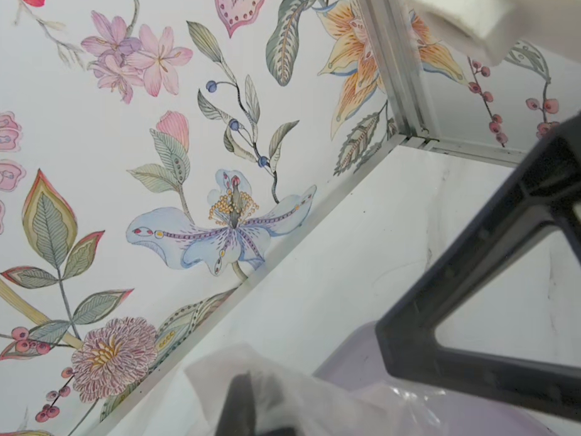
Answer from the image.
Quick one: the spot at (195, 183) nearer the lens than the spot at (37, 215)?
nope

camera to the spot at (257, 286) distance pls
47.6 cm

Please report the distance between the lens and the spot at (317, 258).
47.0 cm

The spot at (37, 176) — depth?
35.5 cm

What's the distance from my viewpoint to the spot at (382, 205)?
48.6 cm

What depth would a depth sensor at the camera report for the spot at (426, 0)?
13.4 cm

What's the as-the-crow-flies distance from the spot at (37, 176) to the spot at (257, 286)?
24.4 cm

